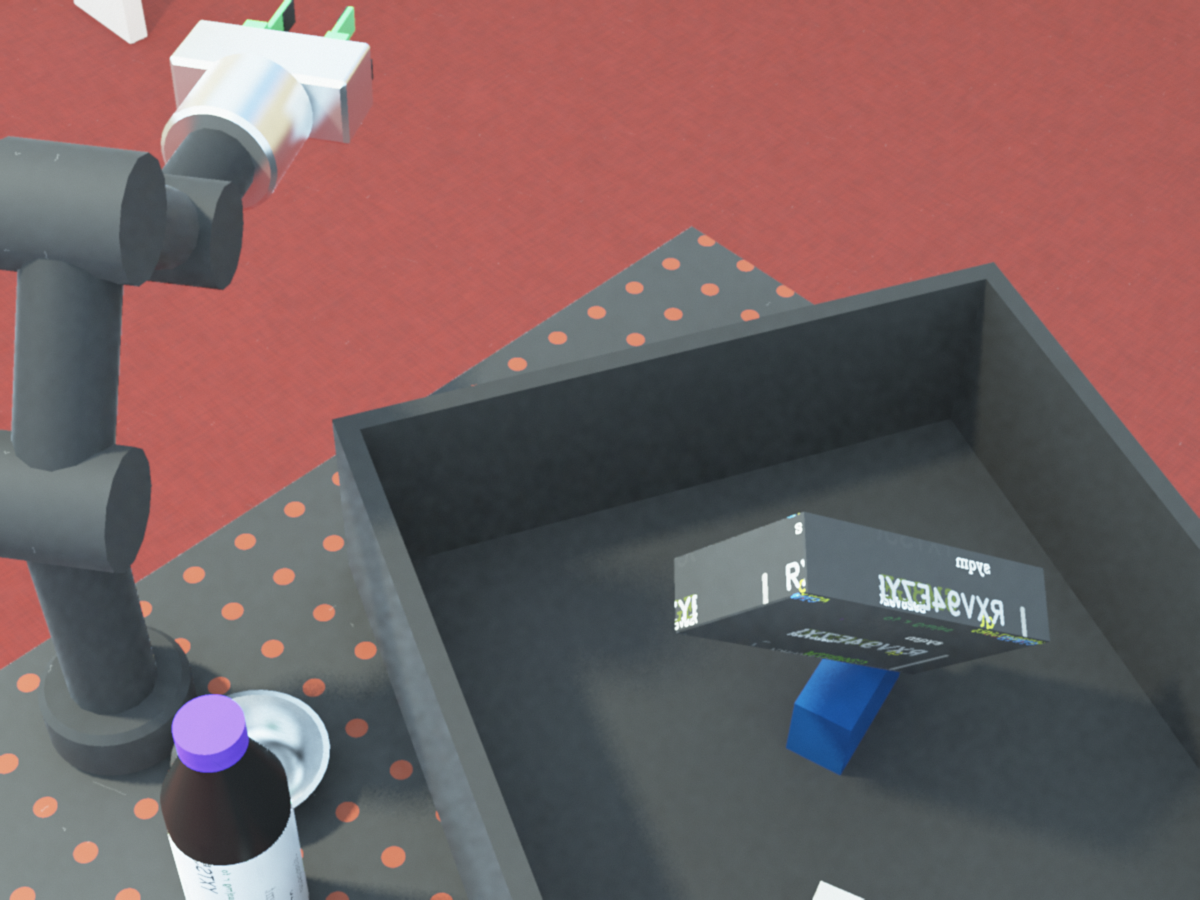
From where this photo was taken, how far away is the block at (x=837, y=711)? 88.9 centimetres.
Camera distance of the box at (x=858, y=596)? 77.7 centimetres.
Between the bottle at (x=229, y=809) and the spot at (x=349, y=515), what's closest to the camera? The bottle at (x=229, y=809).
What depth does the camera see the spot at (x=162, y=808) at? 75.3 centimetres.
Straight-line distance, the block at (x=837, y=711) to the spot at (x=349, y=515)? 28.2 centimetres.
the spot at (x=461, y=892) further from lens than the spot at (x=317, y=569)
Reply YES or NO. NO.
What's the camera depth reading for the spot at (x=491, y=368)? 111.8 centimetres.
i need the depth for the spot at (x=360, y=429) 91.1 centimetres.
